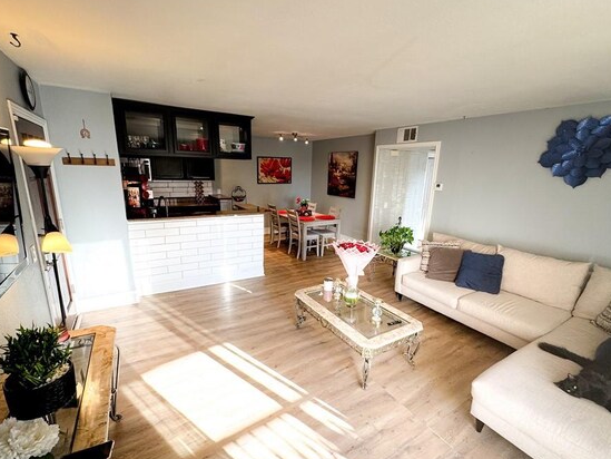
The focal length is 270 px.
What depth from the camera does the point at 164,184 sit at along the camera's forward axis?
4984mm

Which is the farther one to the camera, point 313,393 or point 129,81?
point 129,81

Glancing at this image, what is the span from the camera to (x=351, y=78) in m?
2.26

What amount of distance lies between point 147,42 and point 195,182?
3651mm

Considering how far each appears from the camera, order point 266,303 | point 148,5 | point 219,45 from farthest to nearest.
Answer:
point 266,303
point 219,45
point 148,5

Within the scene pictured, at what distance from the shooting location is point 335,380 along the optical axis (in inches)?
86.1

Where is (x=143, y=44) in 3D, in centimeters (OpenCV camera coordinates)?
(-100, -114, 172)

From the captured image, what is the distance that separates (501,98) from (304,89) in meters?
1.91

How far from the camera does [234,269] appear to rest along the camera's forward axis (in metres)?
4.12

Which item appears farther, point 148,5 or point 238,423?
point 238,423

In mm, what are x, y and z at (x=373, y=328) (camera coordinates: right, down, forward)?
(560, 821, 2227)

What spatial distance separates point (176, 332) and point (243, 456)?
1.55m

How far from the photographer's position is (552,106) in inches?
115

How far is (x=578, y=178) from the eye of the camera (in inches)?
109

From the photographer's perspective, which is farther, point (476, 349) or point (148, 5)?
point (476, 349)

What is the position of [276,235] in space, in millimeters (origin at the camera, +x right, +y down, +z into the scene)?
(-660, 160, 6178)

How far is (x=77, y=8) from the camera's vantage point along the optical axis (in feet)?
4.37

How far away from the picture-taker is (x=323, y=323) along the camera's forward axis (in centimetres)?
237

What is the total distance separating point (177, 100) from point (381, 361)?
3.51 meters

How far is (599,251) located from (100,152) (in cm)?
521

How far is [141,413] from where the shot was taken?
1.84 m

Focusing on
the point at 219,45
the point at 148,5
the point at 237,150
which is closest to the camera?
the point at 148,5

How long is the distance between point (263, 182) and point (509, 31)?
567 centimetres
